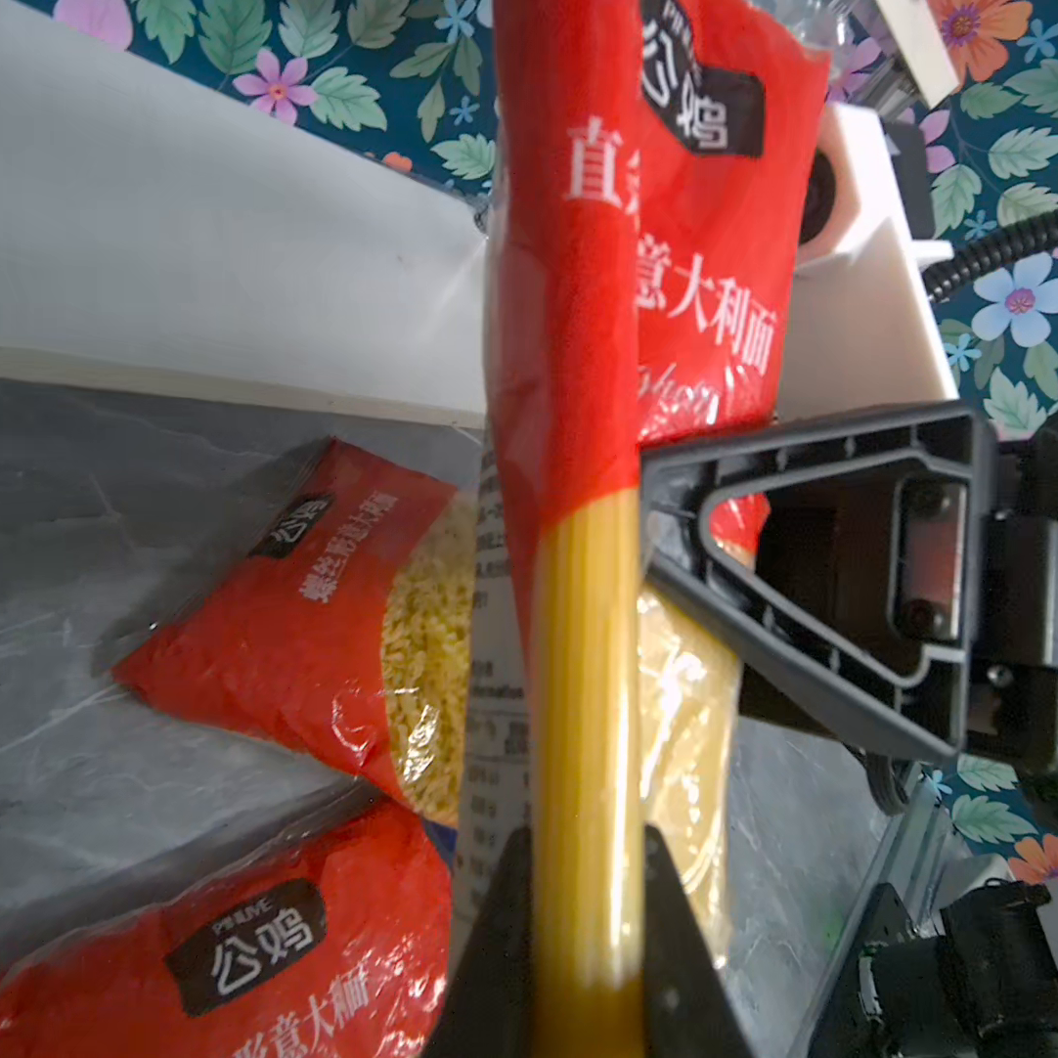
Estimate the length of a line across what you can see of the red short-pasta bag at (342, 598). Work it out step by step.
True span ≈ 14.1 cm
Edge pixels: (284, 746), (396, 465)
Span in pixels = √((396 − 284)² + (746 − 465)²) = 302 px
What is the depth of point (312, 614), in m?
0.27
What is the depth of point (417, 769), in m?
0.27
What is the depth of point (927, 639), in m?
0.12
